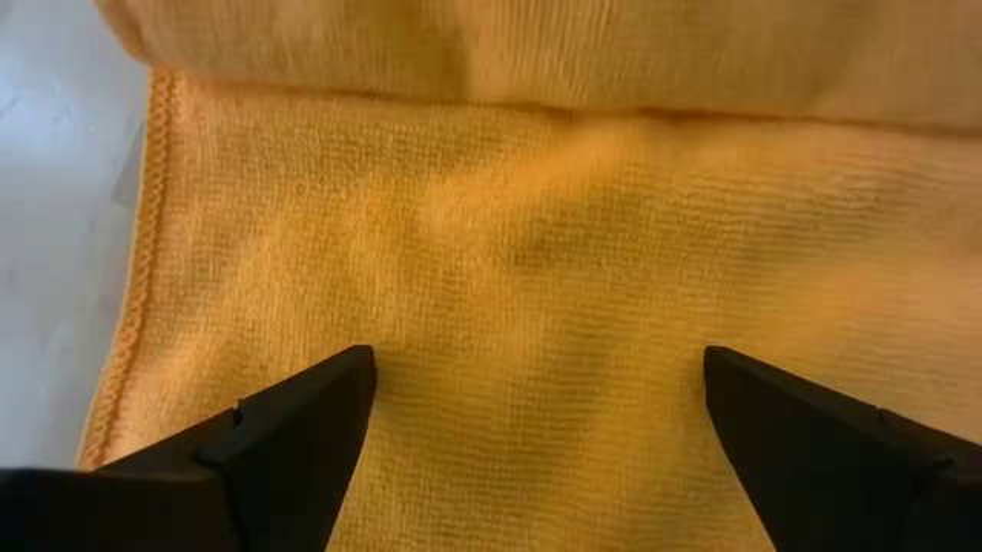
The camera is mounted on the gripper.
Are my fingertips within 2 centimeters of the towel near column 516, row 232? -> no
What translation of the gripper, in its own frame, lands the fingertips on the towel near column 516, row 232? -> 0.6 centimeters left, 2.8 centimeters up, 0.9 centimeters forward
